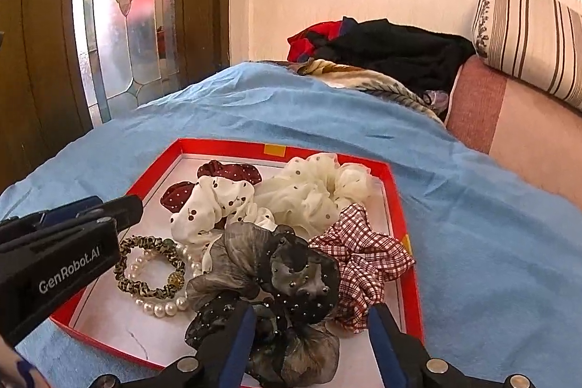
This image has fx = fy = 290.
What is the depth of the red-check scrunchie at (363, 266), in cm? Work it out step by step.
Real size ≈ 6.6 cm
Edges: (321, 235), (384, 296)
Size in the image = √((384 − 321)² + (296 − 235)²) = 88 px
Distance from the camera = focal length × real size / size in the image = 290 × 6.6 / 88 = 21.8 cm
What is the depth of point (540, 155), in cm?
41.5
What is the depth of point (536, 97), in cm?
38.6
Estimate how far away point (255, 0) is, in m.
0.841
